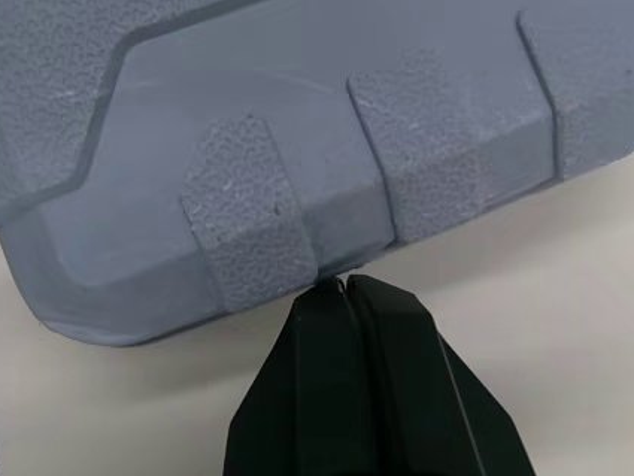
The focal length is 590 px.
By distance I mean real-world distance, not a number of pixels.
<question>How much distance lies between the spot at (129,411) and the spot at (199,63), point to point?</question>
<answer>0.075 m.</answer>
<question>What's the range from the camera to the spot at (199,63)?</question>
<answer>0.073 m.</answer>
<question>Estimate the camera's range to the spot at (129,411).</question>
<answer>0.116 m.</answer>
